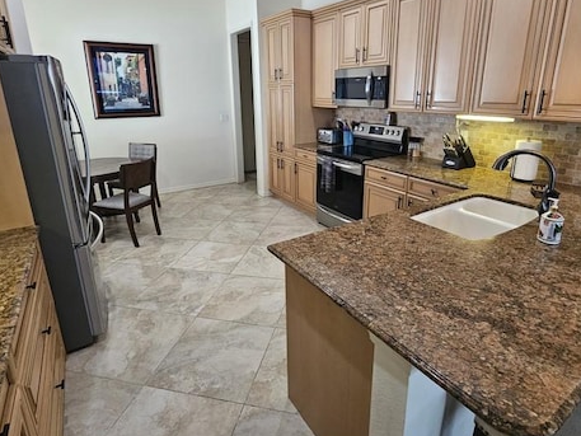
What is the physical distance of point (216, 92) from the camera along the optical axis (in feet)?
16.9

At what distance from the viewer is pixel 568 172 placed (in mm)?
2287

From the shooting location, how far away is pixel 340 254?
1335 millimetres

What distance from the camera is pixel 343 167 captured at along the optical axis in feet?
11.2

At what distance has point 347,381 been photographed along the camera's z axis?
52.7 inches

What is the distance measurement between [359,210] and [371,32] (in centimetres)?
169

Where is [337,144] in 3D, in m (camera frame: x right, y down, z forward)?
(0.55, -0.87, 3.96)

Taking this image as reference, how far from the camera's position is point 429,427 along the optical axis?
1165 millimetres

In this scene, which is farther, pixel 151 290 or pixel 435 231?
pixel 151 290

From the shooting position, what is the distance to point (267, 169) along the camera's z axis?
4.90m

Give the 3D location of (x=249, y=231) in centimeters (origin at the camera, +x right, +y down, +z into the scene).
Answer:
(-45, 14, 392)

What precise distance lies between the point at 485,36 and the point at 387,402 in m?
2.41

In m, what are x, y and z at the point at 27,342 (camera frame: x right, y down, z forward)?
(-0.91, 0.43, 1.28)

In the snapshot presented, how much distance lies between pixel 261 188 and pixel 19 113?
3535 millimetres

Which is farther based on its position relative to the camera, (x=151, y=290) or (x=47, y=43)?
(x=47, y=43)

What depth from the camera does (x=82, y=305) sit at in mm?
2137

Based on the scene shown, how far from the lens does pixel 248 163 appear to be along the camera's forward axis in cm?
644

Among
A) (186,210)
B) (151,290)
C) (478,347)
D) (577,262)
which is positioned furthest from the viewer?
(186,210)

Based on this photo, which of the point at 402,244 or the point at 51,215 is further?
the point at 51,215

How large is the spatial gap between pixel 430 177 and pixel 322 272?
5.62 feet

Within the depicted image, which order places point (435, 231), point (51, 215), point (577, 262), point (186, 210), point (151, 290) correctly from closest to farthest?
point (577, 262) < point (435, 231) < point (51, 215) < point (151, 290) < point (186, 210)

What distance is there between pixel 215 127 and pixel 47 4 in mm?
2444

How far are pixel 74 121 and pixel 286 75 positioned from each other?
2603 mm
